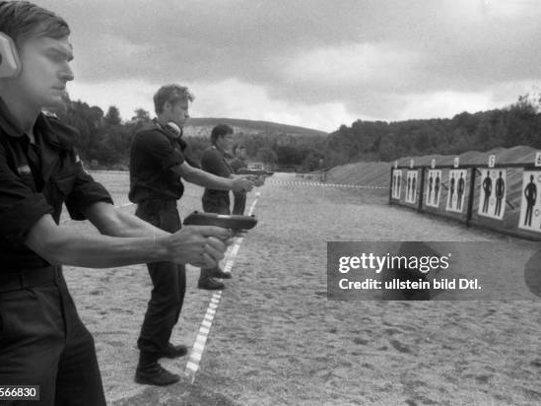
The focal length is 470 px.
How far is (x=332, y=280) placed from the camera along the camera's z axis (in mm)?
6738

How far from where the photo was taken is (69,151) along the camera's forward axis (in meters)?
1.79

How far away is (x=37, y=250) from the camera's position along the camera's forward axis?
1.36 m

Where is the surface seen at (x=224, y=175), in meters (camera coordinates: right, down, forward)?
(-0.61, -0.36, 6.23)

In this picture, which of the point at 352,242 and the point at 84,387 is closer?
the point at 84,387

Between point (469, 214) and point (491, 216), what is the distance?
925 millimetres

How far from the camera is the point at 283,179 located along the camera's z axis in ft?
174

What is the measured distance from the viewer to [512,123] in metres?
34.5

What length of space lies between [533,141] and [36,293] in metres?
36.2

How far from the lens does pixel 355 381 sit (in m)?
3.42

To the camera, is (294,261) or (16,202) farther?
(294,261)

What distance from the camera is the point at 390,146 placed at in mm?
60701

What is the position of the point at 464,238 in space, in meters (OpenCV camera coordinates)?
(4.64, 0.86, 11.21)

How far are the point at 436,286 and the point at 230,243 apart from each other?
536 centimetres

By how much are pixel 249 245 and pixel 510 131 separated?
31.8 meters

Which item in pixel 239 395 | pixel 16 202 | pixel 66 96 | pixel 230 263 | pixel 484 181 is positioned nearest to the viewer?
pixel 16 202

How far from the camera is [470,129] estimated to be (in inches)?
2287

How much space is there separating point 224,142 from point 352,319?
3000mm

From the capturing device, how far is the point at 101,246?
1.38 m

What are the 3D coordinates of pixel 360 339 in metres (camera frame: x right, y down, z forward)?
(0.82, 1.25, 4.31)

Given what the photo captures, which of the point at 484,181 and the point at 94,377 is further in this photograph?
the point at 484,181

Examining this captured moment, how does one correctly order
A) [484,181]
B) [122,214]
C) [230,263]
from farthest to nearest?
1. [484,181]
2. [230,263]
3. [122,214]

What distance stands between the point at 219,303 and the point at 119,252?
4.01 meters
